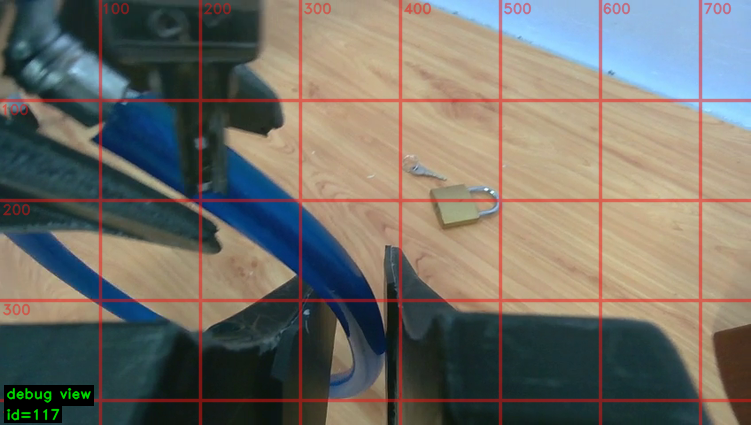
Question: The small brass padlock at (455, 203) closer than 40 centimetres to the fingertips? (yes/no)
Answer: yes

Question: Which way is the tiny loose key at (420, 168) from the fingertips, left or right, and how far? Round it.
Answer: right: 5 centimetres

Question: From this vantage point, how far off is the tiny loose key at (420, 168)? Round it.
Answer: 35 centimetres

